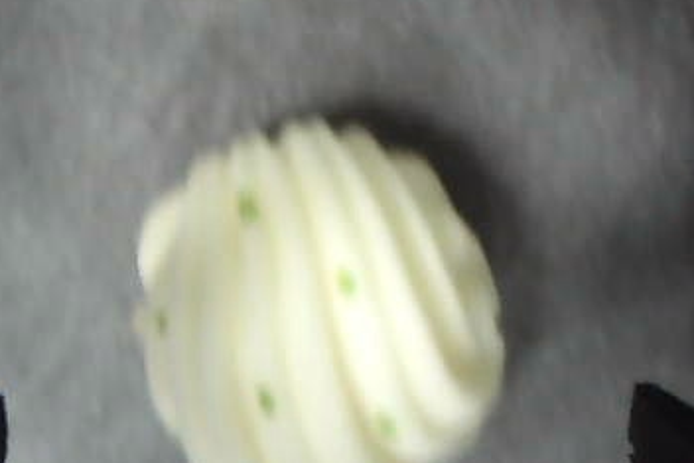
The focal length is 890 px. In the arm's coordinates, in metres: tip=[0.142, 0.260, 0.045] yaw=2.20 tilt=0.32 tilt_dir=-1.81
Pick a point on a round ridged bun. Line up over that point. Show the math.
Round ridged bun: at (322, 328)
Going straight down, the gripper lands at: (324, 417)
Offset right in the picture ≈ 0.001 m
Offset up in the picture ≈ 0.014 m
Picture right, in the arm's axes = (cos(yaw), sin(yaw)) = (cos(2.20), sin(2.20)) = (-0.589, 0.808)
Picture up, in the arm's axes = (-sin(yaw), cos(yaw)) = (-0.808, -0.589)
Move = offset right × picture right + offset up × picture up = 0.001 × (-0.589, 0.808) + 0.014 × (-0.808, -0.589) = (-0.012, -0.007) m
Target = tip + move = (0.142, 0.260) + (-0.012, -0.007) = (0.130, 0.253) m
Length of the move = √((-0.012)² + (-0.007)²) = 0.014 m
Already lined up (within 0.02 m)? 0.014 < 0.02, so yes
